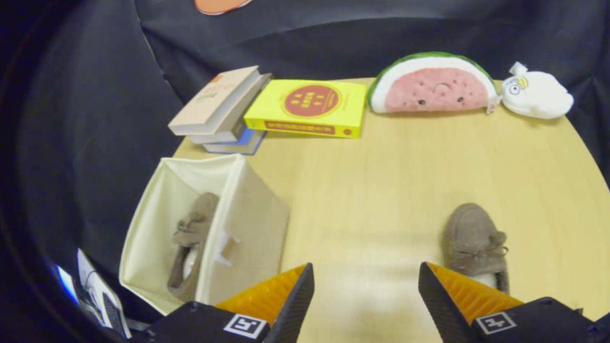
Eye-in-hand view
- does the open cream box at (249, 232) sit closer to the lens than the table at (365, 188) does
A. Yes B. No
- A
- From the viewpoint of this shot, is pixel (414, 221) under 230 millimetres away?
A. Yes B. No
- B
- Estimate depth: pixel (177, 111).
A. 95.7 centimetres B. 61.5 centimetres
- A
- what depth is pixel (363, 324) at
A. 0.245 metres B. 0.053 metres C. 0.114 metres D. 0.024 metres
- A
